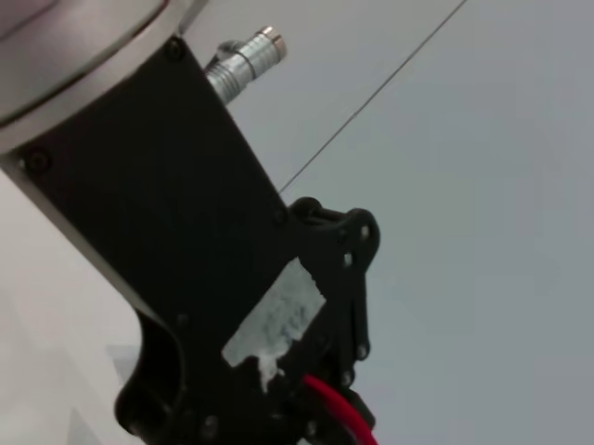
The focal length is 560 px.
What is the distance between the camera and the spot at pixel (257, 369)?
About 0.153 m from the camera.
Work out how far the spot at pixel (343, 109) is from the camera's viewpoint.
Roughly 0.508 m from the viewpoint.
So how far is the spot at pixel (257, 369) from the spot at pixel (379, 335)?
About 0.288 m apart.
Is it more than 0.3 m from the camera to the spot at pixel (321, 241)? Reply YES or NO.
NO
Next, the distance between the spot at pixel (321, 241) and the spot at pixel (96, 322).
My estimate is 0.287 m.
The spot at pixel (135, 146): more than 0.06 m from the lens or not? Reply YES or NO.
YES
Checking: how far is the spot at pixel (151, 42) from my camera right now?
It's about 0.102 m away.
